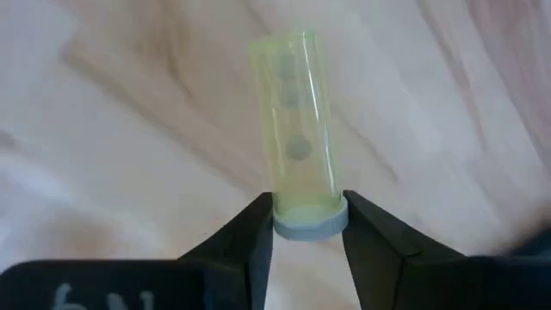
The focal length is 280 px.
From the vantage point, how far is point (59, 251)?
0.550 ft

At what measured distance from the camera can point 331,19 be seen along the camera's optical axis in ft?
0.419

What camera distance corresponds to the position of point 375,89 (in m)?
0.149

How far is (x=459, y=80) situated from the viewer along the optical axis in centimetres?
15.4

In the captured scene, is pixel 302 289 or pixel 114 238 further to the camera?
pixel 302 289

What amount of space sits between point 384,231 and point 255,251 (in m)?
0.034

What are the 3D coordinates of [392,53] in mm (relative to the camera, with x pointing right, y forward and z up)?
(57, 140, 52)

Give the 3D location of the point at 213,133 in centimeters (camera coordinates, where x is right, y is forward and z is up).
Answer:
(-3.4, 14.6, 1.3)

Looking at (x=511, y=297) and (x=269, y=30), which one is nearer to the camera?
(x=511, y=297)

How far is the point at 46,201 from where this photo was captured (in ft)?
0.490

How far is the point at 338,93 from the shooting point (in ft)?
0.480

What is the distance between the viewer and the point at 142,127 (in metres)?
0.138

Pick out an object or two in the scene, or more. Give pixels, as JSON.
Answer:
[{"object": "yellow-green medicine bottle", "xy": [295, 129]}]

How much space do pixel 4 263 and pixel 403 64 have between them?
0.254 metres

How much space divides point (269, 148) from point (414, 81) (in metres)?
0.086

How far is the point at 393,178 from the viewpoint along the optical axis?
18.2 centimetres

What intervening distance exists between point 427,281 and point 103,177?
155mm

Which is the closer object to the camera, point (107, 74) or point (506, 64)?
point (107, 74)
